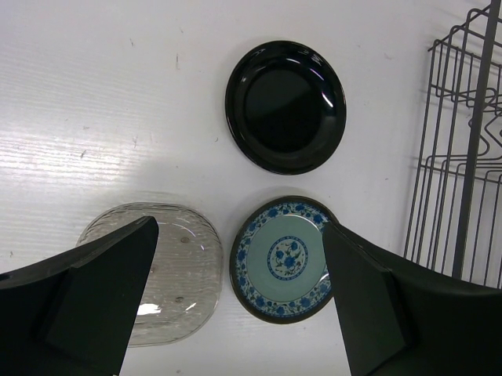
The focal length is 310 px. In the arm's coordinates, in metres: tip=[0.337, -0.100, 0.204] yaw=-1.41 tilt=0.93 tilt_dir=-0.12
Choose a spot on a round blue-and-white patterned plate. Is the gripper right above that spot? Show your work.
Round blue-and-white patterned plate: at (281, 283)
Going straight down, the gripper lands at: (183, 205)
Error right in the picture ≈ 0.116 m
Error up in the picture ≈ -0.096 m
Picture right, in the arm's axes = (cos(yaw), sin(yaw)) = (cos(-1.41), sin(-1.41)) = (0.160, -0.987)
Picture up, in the arm's axes = (-sin(yaw), cos(yaw)) = (0.987, 0.160)
Move = error right × picture right + error up × picture up = 0.116 × (0.160, -0.987) + (-0.096) × (0.987, 0.160) = (-0.076, -0.130) m
New position = tip + move = (0.337, -0.100) + (-0.076, -0.130) = (0.261, -0.230) m
Distance to move = √((-0.076)² + (-0.130)²) = 0.151 m
Lined up (within 0.02 m)? 0.151 ≥ 0.02, so no
